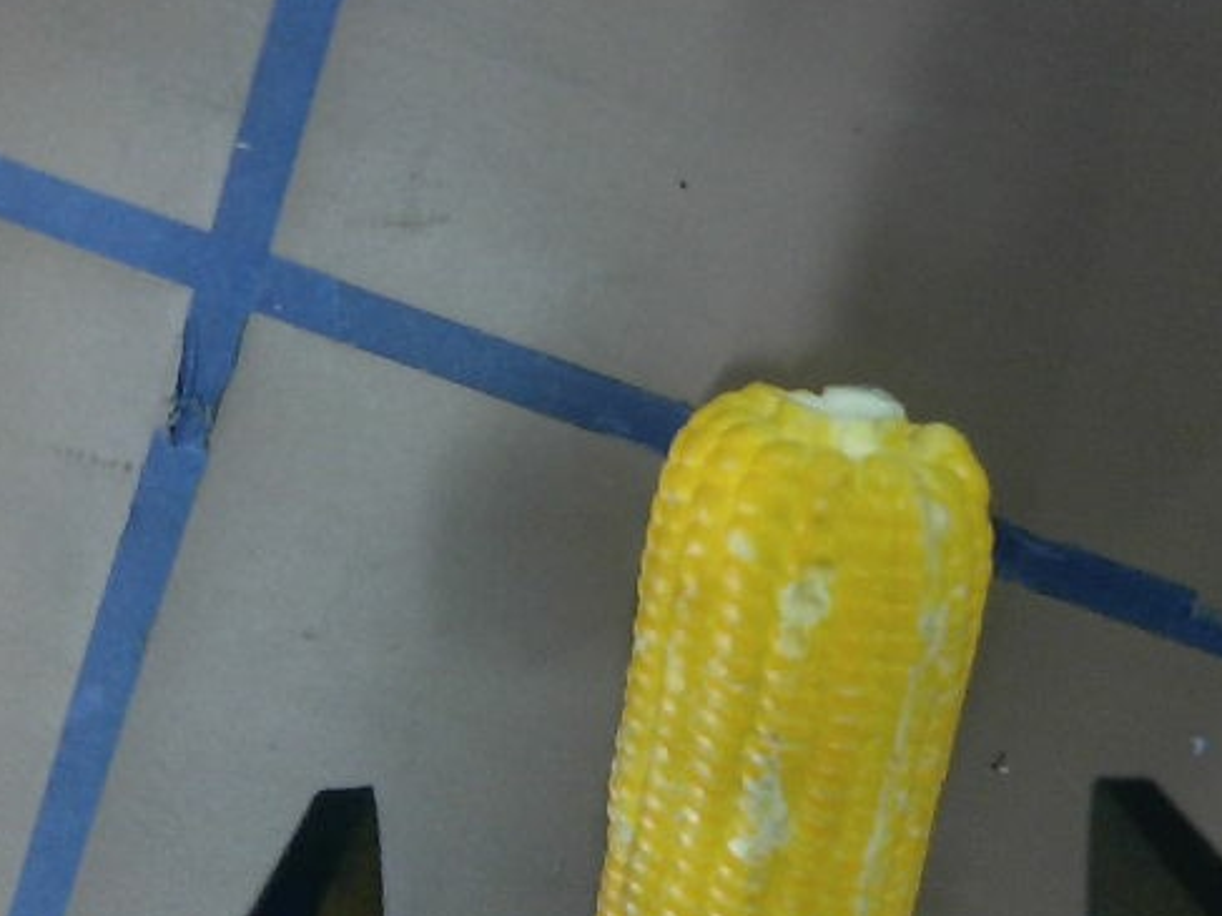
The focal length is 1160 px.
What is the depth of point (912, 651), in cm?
15.7
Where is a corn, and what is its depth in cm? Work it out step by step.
Location: (804, 691)
Edges: (627, 675), (960, 723)
Apparent size = √((960 - 627)² + (723 - 675)²) = 336 px
True size ≈ 5.0 cm
Distance = focal length × true size / apparent size = 1160 × 5.0 / 336 = 17.3 cm
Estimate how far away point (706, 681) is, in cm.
16.2
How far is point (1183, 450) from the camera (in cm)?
20.1
